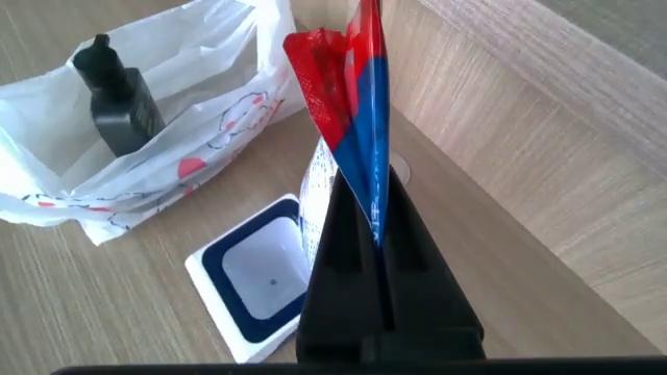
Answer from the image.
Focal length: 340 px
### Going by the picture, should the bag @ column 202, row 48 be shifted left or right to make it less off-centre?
right

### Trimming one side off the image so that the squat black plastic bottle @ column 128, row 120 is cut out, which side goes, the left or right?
left

